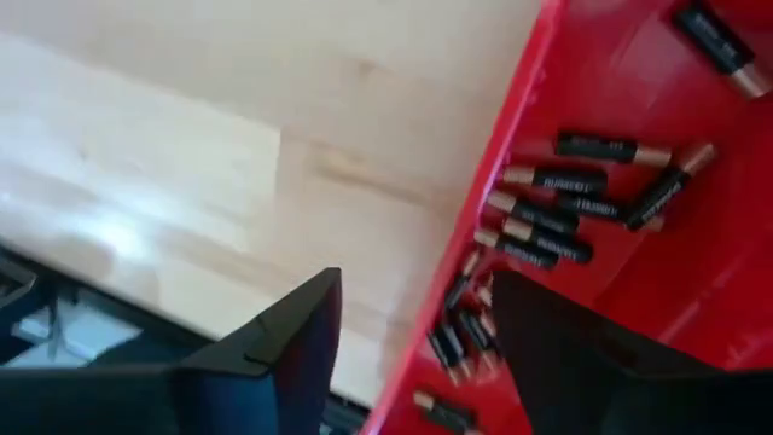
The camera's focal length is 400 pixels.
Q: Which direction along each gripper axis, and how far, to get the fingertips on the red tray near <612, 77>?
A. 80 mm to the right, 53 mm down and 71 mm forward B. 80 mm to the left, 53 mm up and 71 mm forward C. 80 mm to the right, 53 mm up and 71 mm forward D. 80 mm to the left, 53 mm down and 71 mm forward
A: C
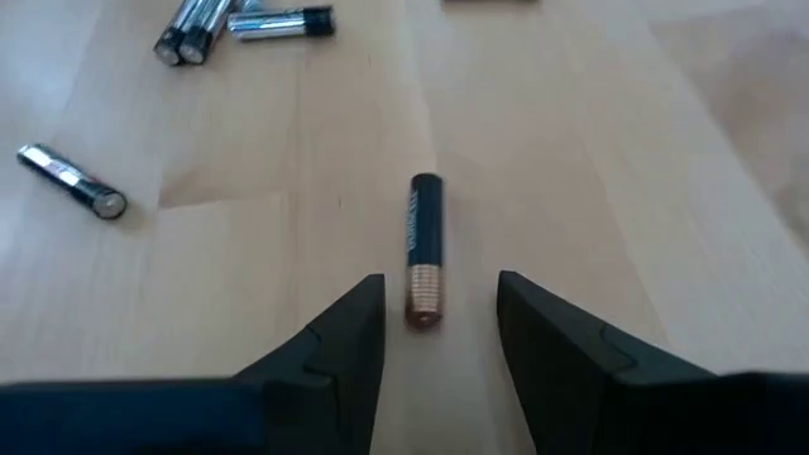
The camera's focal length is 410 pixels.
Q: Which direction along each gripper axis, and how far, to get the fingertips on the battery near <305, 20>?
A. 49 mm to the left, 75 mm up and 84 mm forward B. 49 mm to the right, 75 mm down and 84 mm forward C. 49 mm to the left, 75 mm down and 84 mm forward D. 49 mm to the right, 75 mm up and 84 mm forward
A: A
